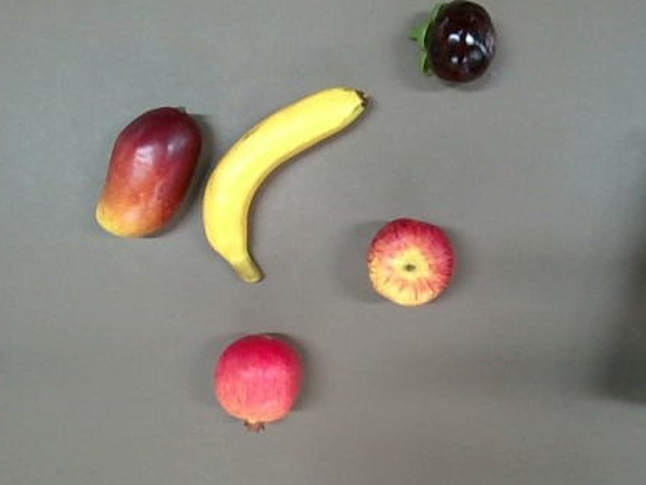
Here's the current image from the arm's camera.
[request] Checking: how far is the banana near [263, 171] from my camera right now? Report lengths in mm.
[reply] about 511 mm
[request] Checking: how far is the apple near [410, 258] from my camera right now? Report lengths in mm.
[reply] about 493 mm
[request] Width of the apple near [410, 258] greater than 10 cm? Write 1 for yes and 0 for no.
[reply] 0
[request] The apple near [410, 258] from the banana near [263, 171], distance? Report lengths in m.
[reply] about 0.146 m
